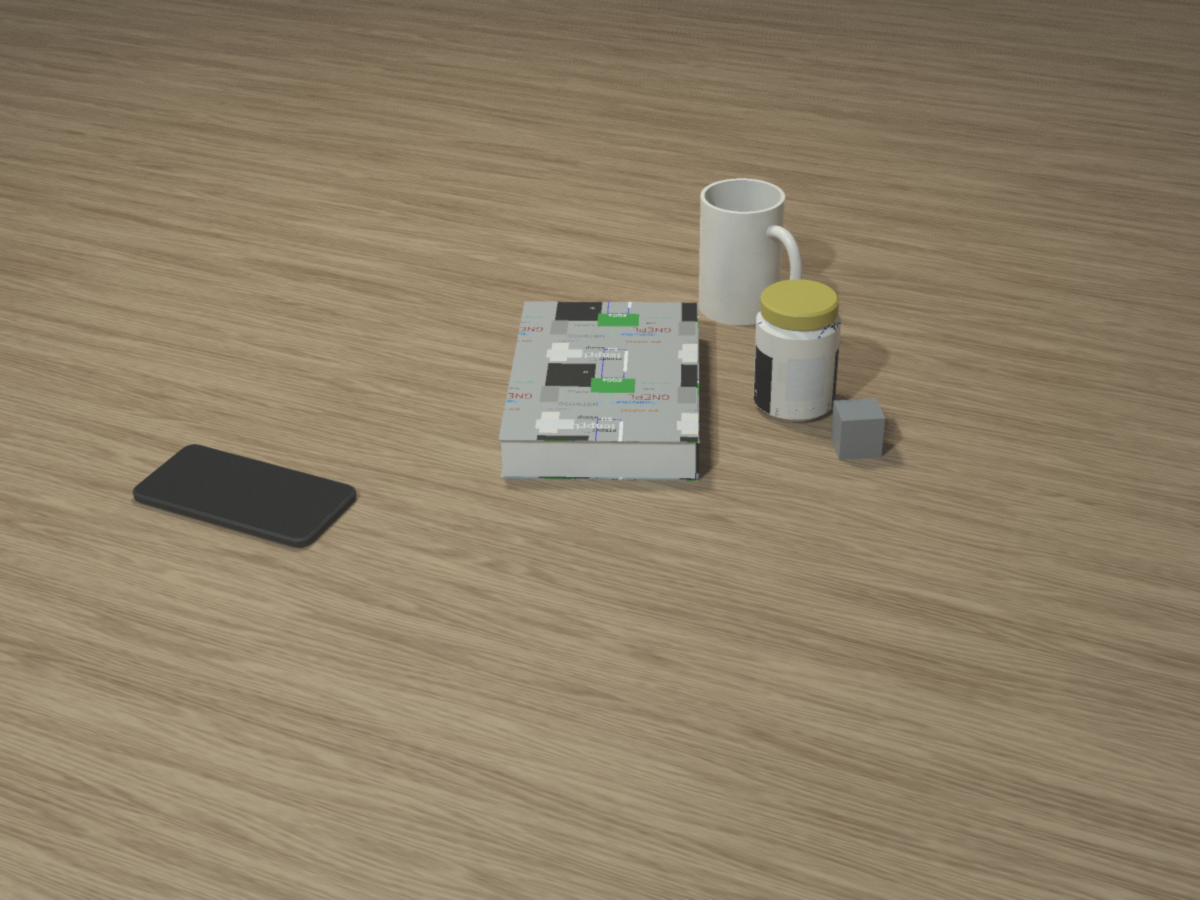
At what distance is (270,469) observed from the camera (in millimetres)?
1156

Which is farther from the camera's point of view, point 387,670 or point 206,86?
point 206,86

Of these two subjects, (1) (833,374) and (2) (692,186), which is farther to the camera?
(2) (692,186)

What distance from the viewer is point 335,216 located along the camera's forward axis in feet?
5.058

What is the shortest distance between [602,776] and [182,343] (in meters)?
0.628

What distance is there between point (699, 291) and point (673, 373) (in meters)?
0.173

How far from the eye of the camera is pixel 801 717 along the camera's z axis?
937 millimetres

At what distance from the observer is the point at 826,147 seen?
1662mm

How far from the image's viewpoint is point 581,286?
140.7cm

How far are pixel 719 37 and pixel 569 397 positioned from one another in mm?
931

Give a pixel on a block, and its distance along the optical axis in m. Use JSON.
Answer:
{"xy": [857, 429], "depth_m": 1.152}

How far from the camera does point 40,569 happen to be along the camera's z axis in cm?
107.3

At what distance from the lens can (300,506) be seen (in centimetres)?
111.5

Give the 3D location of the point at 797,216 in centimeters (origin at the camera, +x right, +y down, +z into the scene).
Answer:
(19.2, -22.7, 152.1)

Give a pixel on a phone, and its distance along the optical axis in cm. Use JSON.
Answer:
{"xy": [246, 495], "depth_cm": 112.8}

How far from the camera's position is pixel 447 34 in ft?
6.537

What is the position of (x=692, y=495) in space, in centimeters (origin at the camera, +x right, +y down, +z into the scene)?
(6.7, 3.3, 113.2)

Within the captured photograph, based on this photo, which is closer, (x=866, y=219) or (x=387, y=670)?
(x=387, y=670)

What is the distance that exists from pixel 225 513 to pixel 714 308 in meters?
0.463
